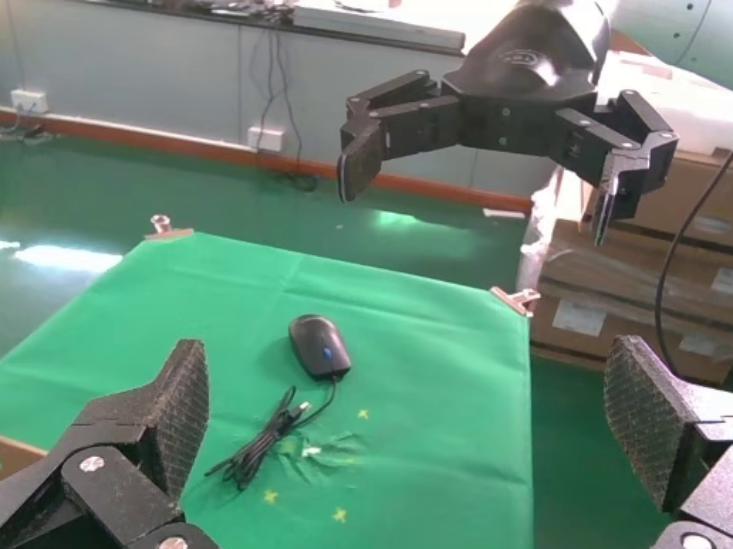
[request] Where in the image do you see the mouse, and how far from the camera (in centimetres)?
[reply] (x=320, y=345), 69.5 centimetres
